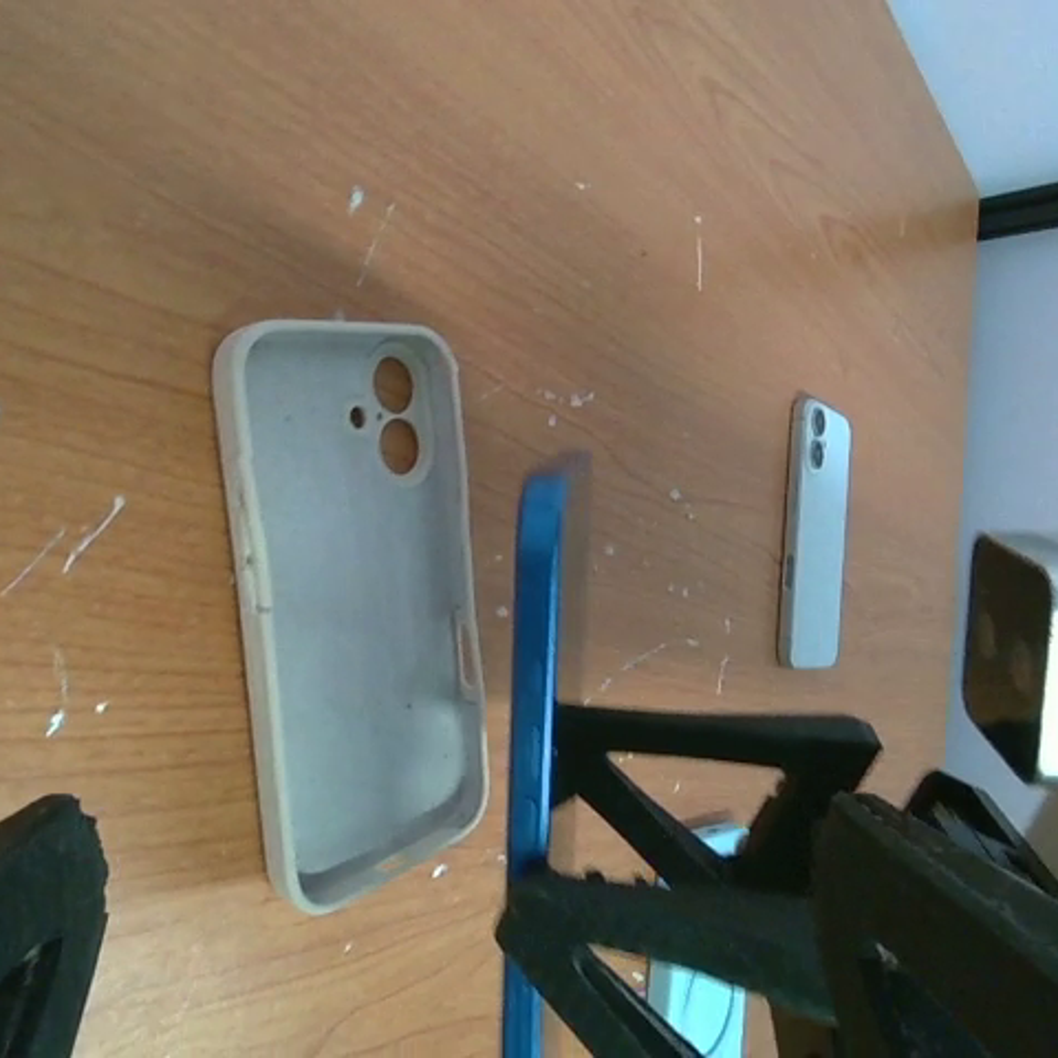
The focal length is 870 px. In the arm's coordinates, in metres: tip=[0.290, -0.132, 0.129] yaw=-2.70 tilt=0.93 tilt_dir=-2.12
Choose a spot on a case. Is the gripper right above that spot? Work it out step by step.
Case: pixel (360, 607)
Spot straight below the gripper: (19, 713)
Error right in the image ≈ 0.092 m
Error up in the image ≈ 0.017 m
Image right, in the arm's axes = (cos(yaw), sin(yaw)) = (cos(-2.70), sin(-2.70)) = (-0.904, -0.427)
Image up, in the arm's axes = (-sin(yaw), cos(yaw)) = (0.427, -0.904)
Move = error right × image right + error up × image up = 0.092 × (-0.904, -0.427) + 0.017 × (0.427, -0.904) = (-0.076, -0.055) m
Target = tip + move = (0.290, -0.132) + (-0.076, -0.055) = (0.214, -0.187) m
Length of the move = √((-0.076)² + (-0.055)²) = 0.094 m
Lined up (within 0.02 m)? 0.094 ≥ 0.02, so no
